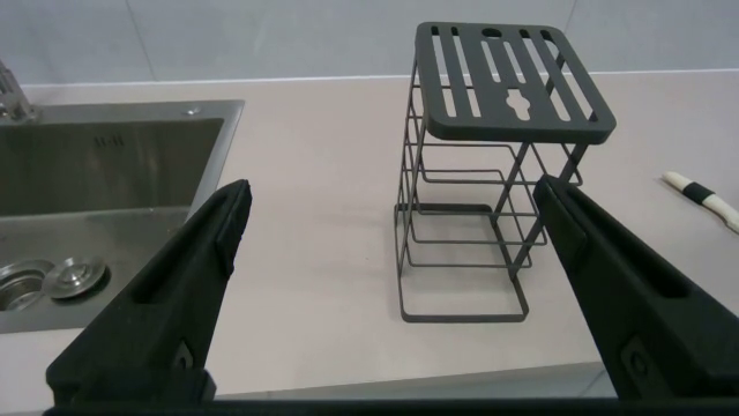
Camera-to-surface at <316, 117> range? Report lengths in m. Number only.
0.602

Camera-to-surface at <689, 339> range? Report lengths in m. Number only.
0.069

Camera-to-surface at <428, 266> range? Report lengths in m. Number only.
0.383

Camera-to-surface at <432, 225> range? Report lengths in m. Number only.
0.425

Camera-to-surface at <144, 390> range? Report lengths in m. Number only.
0.064

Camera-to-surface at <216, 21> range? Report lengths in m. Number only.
0.630

